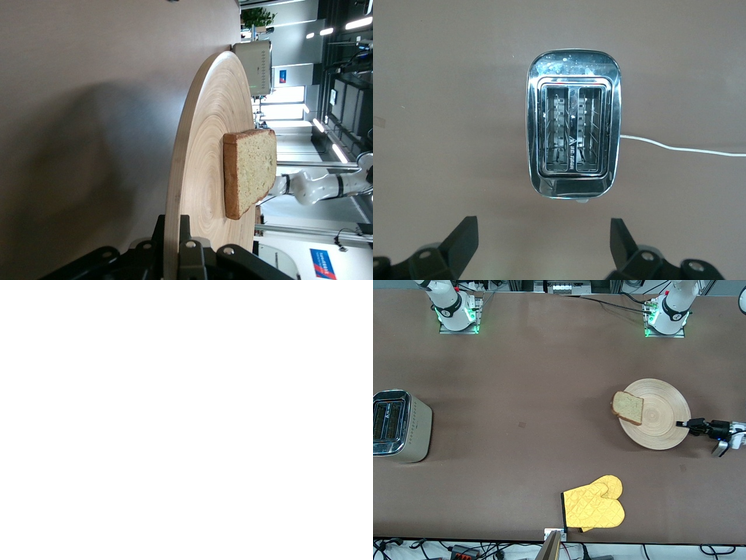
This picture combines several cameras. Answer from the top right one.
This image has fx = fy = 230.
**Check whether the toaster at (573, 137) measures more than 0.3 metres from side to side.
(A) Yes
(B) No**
(B) No

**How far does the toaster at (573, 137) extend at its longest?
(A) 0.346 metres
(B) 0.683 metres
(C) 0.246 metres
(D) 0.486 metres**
(C) 0.246 metres

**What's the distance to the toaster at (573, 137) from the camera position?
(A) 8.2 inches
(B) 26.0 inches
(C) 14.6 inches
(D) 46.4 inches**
(C) 14.6 inches

